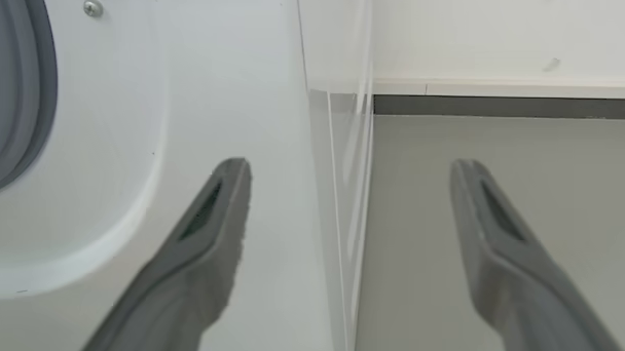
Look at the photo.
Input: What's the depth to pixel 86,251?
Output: 36.6 centimetres
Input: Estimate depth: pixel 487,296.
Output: 8.7 centimetres
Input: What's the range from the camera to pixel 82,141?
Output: 30.5 centimetres
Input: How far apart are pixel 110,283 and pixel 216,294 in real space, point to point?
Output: 30.2 centimetres
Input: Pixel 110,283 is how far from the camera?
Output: 36.1 centimetres
